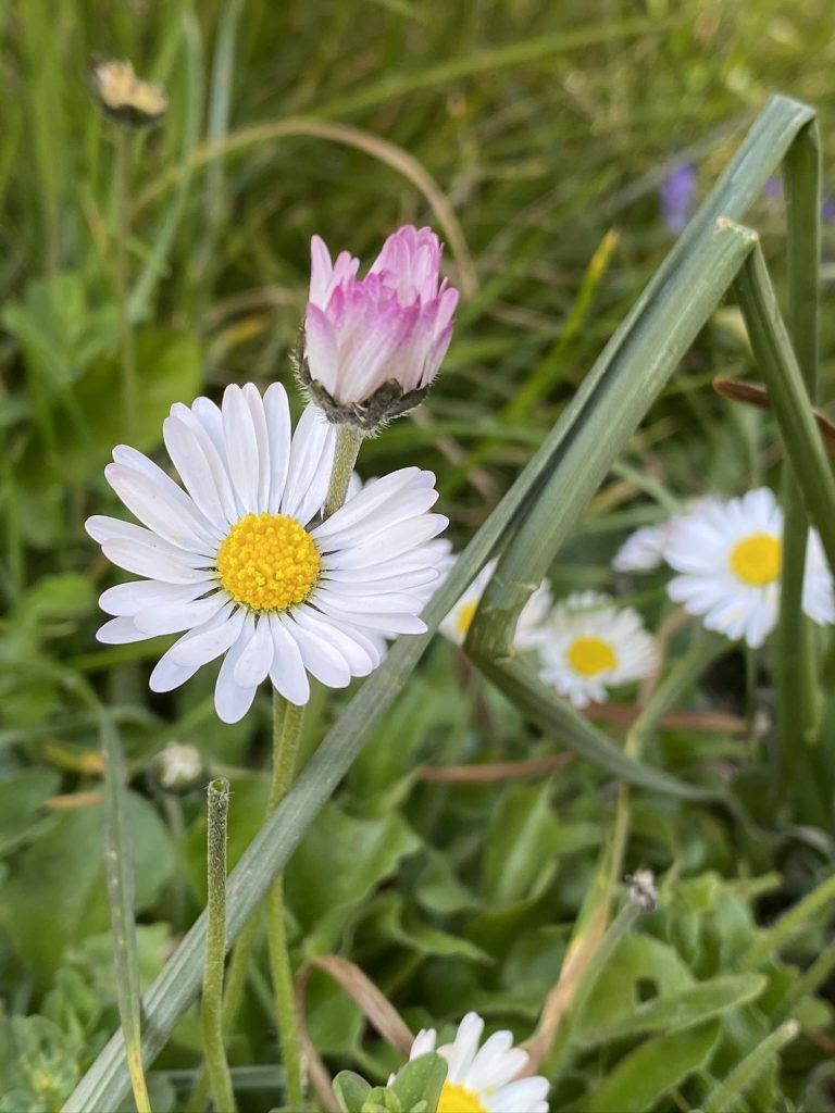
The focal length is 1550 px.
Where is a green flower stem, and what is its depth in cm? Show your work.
Location: (123, 277)
Edge pixels: (121, 126), (129, 442)
Size in pixels = √((129 − 121)² + (442 − 126)²) = 316 px
Real size ≈ 3.3 cm
Distance = focal length × real size / size in pixels = 1550 × 3.3 / 316 = 16.2 cm
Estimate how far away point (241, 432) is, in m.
0.103
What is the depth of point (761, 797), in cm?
16.5
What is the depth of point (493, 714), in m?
0.174
